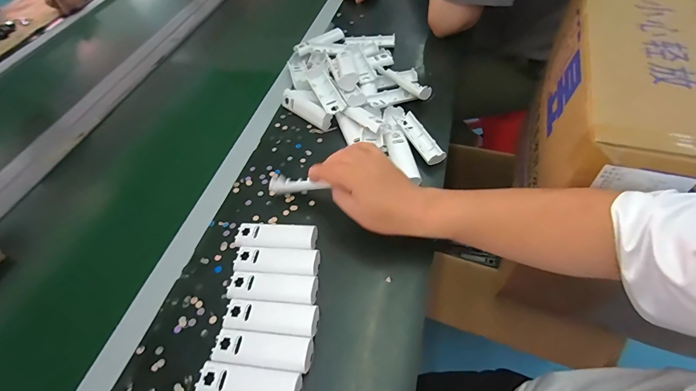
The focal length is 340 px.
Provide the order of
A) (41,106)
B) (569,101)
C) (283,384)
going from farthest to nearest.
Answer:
(41,106) → (569,101) → (283,384)

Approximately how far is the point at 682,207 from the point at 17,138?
5.183 ft

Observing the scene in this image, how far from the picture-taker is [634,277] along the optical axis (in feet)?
0.998

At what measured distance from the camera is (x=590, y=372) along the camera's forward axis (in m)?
0.412

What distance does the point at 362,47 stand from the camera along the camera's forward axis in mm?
715

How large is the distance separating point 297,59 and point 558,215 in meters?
0.560

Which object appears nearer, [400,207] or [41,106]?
[400,207]

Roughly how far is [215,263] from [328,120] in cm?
27.7

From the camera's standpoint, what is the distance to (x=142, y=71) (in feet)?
2.958

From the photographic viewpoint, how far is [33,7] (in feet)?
3.461

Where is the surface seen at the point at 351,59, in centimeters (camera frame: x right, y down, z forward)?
(0.7, -25.6, 63.8)

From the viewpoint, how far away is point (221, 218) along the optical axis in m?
0.474

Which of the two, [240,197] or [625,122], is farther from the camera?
[240,197]

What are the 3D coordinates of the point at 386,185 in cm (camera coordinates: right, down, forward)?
(4.2, -1.1, 37.5)

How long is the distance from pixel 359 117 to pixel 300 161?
11.5 cm

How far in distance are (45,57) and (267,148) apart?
109.9 cm

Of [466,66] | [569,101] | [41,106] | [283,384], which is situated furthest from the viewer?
[41,106]

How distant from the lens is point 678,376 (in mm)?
381

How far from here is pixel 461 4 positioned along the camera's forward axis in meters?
0.658

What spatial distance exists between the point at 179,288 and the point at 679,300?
491mm

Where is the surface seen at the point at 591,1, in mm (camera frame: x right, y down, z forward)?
(376, -302, 522)

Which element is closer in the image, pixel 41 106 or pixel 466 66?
pixel 466 66

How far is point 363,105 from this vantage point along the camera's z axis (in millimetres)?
552
